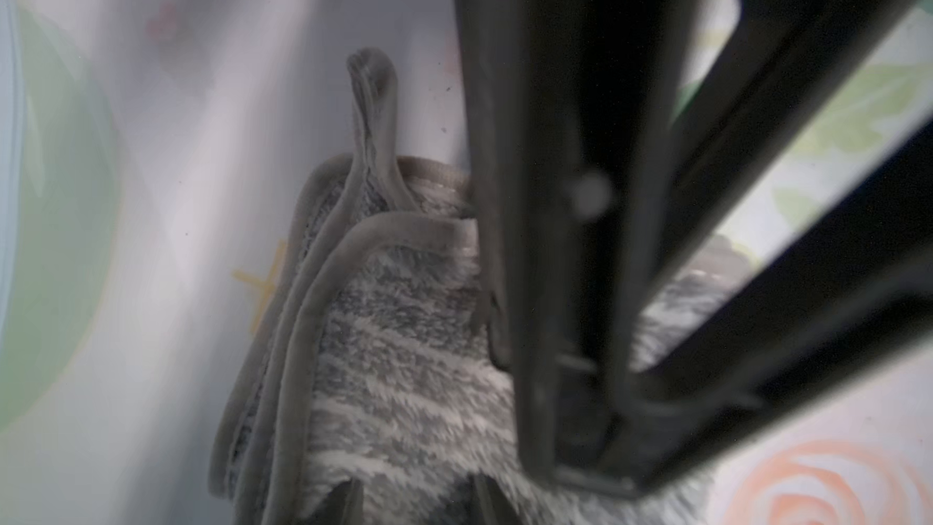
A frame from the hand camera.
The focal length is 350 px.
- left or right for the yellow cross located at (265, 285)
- left
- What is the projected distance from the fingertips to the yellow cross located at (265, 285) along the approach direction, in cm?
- about 4.7 cm
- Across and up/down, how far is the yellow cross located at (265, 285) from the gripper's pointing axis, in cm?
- left by 5.5 cm, then up by 2.8 cm
